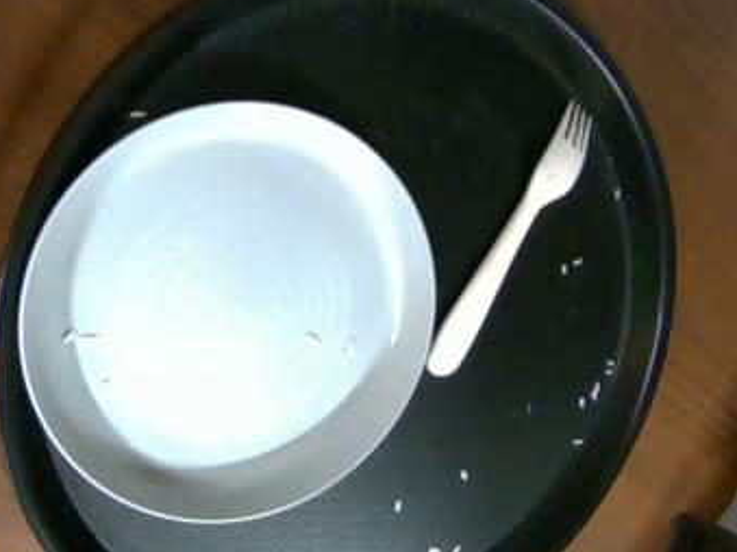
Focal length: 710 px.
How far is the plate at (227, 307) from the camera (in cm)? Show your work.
True size: about 19.2 cm
Opposite edges: (227, 103), (227, 520)
Apparent size = 520 - 103 = 417 px
Depth = focal length * true size / apparent size = 710 * 19.2 / 417 = 32.7 cm
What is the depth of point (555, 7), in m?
0.338
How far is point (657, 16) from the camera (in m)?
0.389
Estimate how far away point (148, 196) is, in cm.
29.5
